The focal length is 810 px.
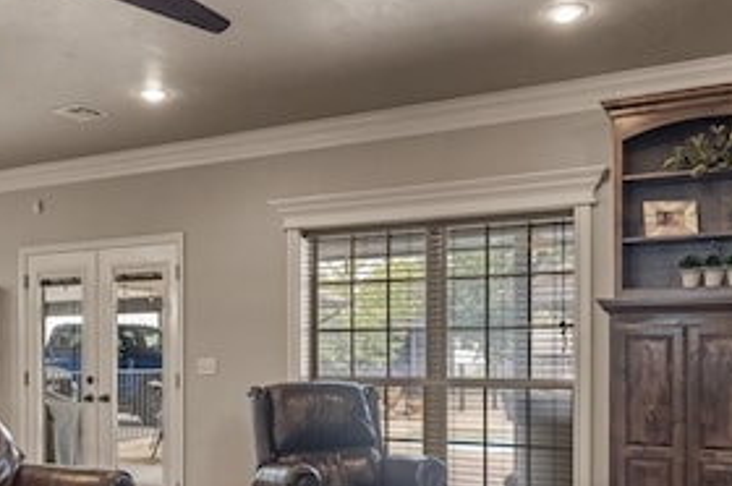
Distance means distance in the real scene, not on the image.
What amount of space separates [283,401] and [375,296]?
3.70 ft

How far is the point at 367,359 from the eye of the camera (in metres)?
5.20

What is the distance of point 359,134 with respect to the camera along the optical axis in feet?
17.5

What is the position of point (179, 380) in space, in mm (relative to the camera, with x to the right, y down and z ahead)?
(-1370, 1007, 5702)

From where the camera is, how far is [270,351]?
540 centimetres

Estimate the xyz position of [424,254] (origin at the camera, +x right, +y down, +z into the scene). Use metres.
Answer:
(0.35, 0.10, 5.12)

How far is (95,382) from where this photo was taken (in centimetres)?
605

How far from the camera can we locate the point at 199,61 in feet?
14.1

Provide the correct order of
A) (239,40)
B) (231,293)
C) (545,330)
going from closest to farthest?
1. (239,40)
2. (545,330)
3. (231,293)

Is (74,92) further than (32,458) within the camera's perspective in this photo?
No

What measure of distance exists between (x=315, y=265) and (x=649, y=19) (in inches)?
98.2

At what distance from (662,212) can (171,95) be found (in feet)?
9.20

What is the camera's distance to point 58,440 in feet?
20.3

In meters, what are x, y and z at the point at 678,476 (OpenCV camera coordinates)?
(1.52, 1.16, 3.96)

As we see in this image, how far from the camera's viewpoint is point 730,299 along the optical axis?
391 centimetres

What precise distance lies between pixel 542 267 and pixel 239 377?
2167mm

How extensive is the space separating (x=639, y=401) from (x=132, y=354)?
367 cm

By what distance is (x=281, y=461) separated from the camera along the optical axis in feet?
14.0

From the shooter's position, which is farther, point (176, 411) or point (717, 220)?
point (176, 411)

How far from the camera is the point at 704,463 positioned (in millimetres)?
3908

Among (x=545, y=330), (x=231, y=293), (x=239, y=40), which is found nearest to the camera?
(x=239, y=40)

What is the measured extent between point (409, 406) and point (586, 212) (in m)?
1.58

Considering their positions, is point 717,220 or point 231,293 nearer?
point 717,220
